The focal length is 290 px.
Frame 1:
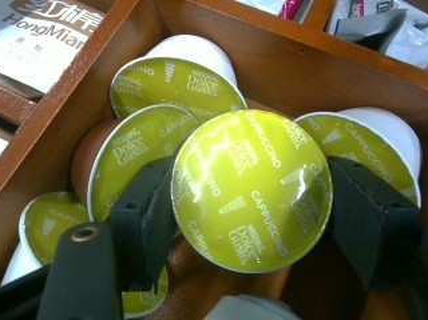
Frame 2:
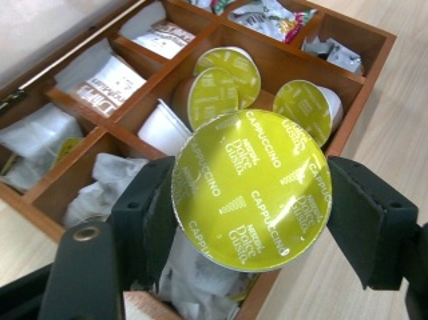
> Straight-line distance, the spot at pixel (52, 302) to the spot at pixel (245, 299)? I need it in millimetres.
106
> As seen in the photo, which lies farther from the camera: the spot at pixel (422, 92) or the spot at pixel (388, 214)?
spot at pixel (422, 92)
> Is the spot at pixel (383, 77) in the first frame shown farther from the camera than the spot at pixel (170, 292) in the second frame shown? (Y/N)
N
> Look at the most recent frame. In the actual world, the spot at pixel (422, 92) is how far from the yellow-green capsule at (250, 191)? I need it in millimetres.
271
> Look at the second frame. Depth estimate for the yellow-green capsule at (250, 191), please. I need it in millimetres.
85
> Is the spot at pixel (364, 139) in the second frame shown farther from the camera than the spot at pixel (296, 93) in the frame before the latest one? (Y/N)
Y
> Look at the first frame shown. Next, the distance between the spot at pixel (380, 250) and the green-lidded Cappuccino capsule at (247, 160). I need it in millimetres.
40
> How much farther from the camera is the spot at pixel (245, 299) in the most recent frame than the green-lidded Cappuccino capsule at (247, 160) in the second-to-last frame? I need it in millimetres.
52
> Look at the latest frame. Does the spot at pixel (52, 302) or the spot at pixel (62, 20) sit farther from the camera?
spot at pixel (62, 20)
